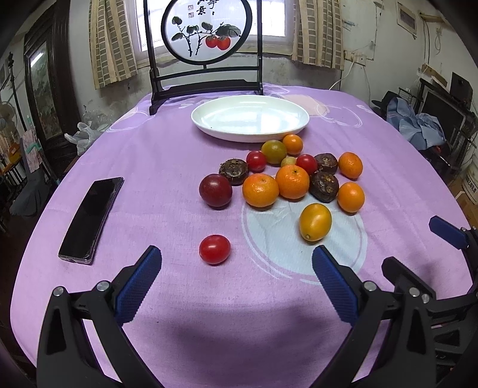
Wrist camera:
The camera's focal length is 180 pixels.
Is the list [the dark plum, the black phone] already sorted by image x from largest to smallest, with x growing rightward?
yes
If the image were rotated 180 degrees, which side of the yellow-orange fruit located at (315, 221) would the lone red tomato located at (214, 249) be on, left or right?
right
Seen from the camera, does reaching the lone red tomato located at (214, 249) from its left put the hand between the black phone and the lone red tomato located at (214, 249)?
yes
